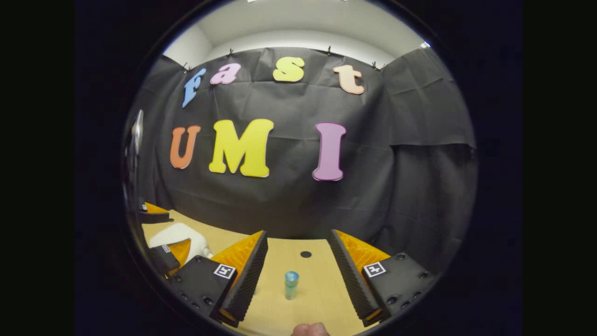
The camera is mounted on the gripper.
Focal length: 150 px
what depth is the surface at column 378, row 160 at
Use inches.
around 32.0 in
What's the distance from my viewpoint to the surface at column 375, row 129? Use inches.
around 31.6 in
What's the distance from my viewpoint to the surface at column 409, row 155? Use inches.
around 28.9 in
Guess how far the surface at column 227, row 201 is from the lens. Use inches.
around 30.0 in
